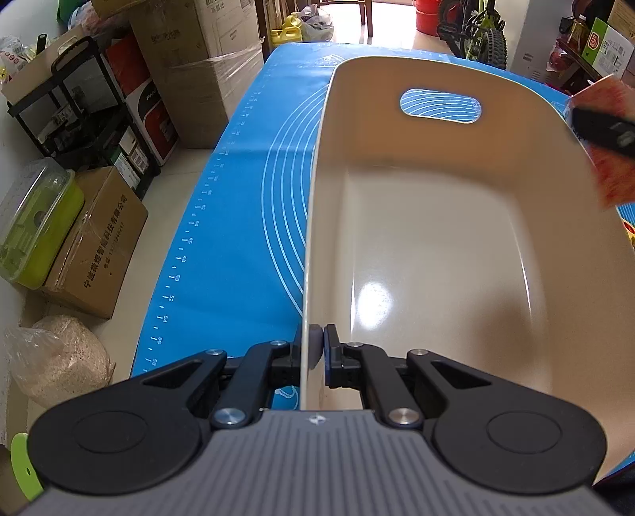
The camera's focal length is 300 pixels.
Which is more close to camera, the point at (536, 122) or the point at (196, 101)?
=> The point at (536, 122)
Out of the point at (269, 336) and the point at (121, 465), which is closer in?
=> The point at (121, 465)
The point at (269, 336) and the point at (196, 101): distance?
=> Approximately 35 in
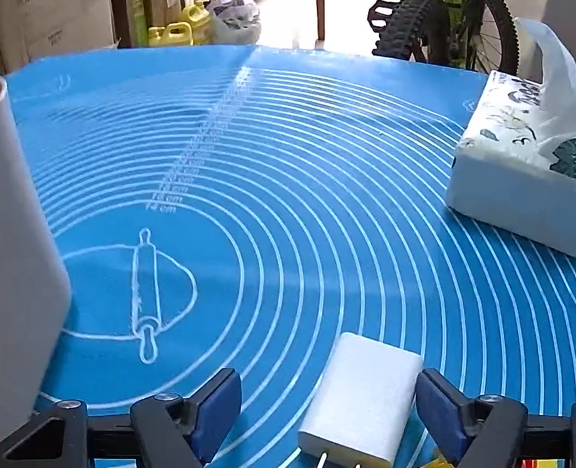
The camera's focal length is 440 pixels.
Which is more close to camera, the point at (526, 383) or the point at (139, 17)?
=> The point at (526, 383)
Out of the point at (458, 276) and the point at (164, 82), which is closer in?
=> The point at (458, 276)
The point at (176, 261) and the point at (15, 382): distance?
=> Approximately 4 in
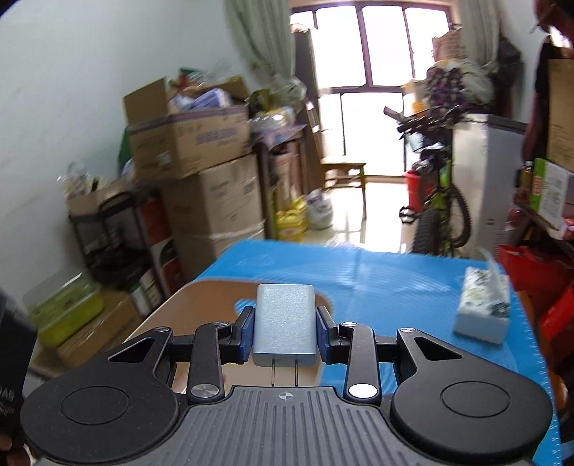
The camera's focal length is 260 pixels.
Which is more close to camera, the point at (188, 124) or the point at (299, 44)?
=> The point at (188, 124)
Out of the point at (363, 86) and the point at (453, 149), which is closer in?
=> The point at (453, 149)
The point at (188, 124) and the point at (468, 242): distance?
=> Approximately 59 in
